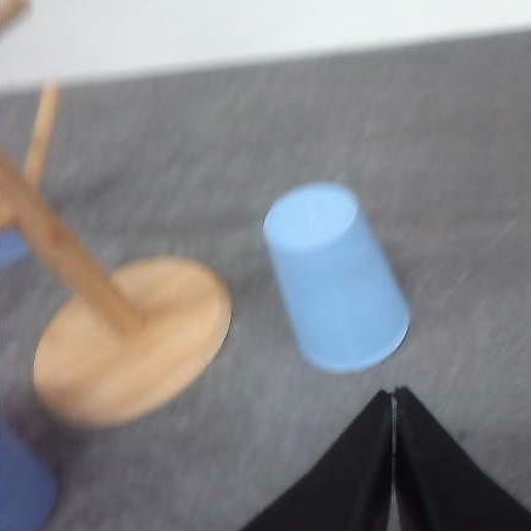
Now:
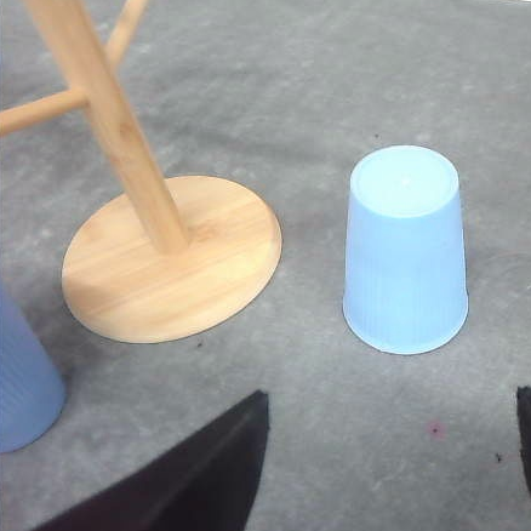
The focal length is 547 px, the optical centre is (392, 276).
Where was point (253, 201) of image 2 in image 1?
[195, 272]
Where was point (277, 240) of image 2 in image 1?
[225, 299]
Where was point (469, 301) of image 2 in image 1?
[409, 307]
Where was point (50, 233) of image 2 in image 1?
[16, 348]
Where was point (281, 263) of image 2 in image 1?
[234, 319]
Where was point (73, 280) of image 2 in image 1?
[45, 385]
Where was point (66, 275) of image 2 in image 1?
[37, 382]
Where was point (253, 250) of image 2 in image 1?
[205, 314]
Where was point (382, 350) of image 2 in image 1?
[340, 370]
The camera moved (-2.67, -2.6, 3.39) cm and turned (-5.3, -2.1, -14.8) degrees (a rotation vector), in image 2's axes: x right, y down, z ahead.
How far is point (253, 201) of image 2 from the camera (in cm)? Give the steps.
Match in image 1: (195, 272)
Lens distortion: small
Corrected for the turn = (195, 272) rotated by (5.3, 2.1, 14.8) degrees = (229, 175)
Disparity in y = 175 - 201 = -26 px
Pixels from centre = 175 - 276 = -101 px
Depth = (focal length * move down - pixels from centre * move ahead) / disparity = (547 * (-2.6) - (-101) * 3.39) / (-26) = (-1422.2 - (-342.39)) / (-26) = -1079.81 / (-26) = 41.5 cm
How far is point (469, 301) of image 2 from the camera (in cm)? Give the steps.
Match in image 1: (409, 307)
Lens distortion: small
Corrected for the turn = (409, 307) rotated by (5.3, 2.1, 14.8) degrees = (427, 263)
Disparity in x = 427 - 469 = -42 px
Pixels from centre = 427 - 392 = 35 px
Depth = (focal length * move right - pixels from centre * move ahead) / disparity = (547 * (-2.67) - 35 * 3.39) / (-42) = (-1460.49 - 118.65) / (-42) = -1579.14 / (-42) = 37.6 cm
